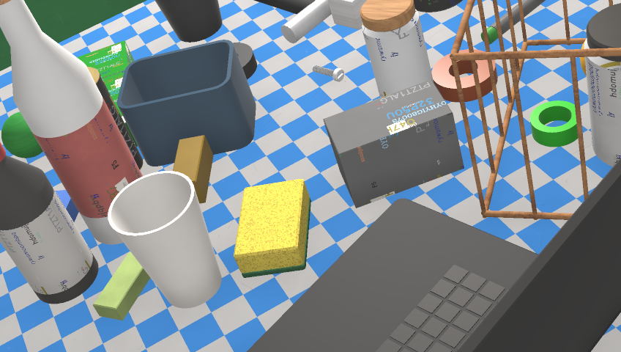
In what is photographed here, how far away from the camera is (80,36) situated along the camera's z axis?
53.35 inches

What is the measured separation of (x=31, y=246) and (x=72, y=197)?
0.083m

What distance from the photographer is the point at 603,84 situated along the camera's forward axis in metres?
0.825

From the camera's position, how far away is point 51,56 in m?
0.872

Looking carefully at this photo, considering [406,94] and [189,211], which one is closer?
[189,211]

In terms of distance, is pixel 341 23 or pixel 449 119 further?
pixel 341 23

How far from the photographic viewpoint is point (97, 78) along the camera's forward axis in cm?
99.9

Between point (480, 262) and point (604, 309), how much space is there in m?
0.139

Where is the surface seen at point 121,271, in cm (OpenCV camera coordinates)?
(-18.7, 9.4, 93.6)

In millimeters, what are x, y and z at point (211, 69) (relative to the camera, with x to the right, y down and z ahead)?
(-115, -124, 1100)

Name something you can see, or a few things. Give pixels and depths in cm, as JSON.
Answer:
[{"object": "ball", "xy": [19, 138], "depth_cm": 112.0}, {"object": "block", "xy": [121, 290], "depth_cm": 91.6}]

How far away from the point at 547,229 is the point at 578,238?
0.300 m

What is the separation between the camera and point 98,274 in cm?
97.0

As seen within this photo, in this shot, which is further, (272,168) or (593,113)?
(272,168)

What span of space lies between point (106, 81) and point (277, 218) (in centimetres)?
37.6

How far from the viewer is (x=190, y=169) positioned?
3.300 ft

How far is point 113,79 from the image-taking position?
1172 millimetres

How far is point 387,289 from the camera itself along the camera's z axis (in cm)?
83.8
